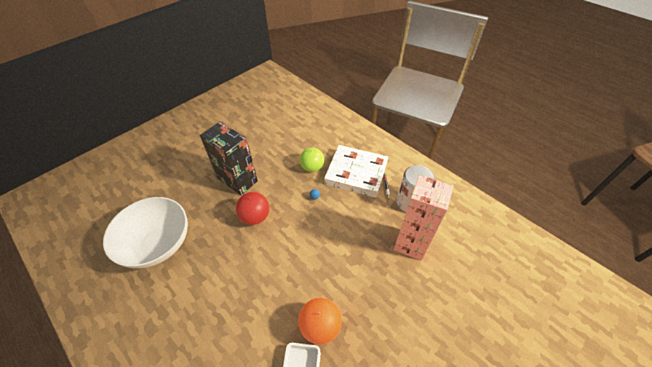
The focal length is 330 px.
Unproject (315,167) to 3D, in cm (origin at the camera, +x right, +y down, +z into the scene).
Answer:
(-2.8, -4.2, 90.1)

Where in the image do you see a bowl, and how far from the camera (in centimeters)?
(145, 233), 81.1 centimeters

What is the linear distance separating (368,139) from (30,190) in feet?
3.104

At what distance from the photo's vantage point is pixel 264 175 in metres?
0.928

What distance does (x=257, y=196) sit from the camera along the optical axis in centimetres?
79.6

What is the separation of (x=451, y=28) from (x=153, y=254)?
5.835 ft

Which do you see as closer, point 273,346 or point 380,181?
point 273,346

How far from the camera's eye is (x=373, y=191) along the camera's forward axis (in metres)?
0.863

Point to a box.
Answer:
(423, 216)

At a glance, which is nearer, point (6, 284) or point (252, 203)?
point (252, 203)

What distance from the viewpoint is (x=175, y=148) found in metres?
0.996

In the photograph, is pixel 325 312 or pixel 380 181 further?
pixel 380 181

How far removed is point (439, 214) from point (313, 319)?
0.996 ft

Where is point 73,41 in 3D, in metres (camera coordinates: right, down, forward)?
(-0.616, -0.346, 0.815)

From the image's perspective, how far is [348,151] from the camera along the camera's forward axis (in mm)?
947

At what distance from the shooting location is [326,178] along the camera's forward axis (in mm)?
885

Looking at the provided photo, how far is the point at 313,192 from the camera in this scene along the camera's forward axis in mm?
858

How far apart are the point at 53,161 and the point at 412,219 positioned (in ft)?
3.225

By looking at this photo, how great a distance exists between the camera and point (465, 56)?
6.098ft
